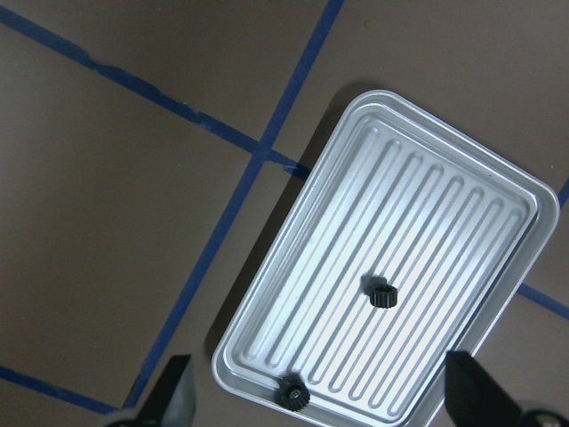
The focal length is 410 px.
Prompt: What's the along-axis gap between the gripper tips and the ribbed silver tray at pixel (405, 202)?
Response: 17.1 cm

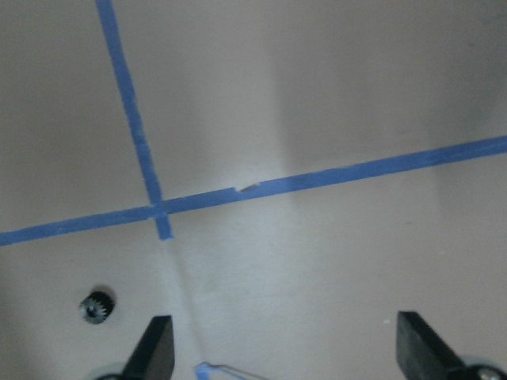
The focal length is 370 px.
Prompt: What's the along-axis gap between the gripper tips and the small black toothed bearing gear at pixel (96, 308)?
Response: 10.7 cm

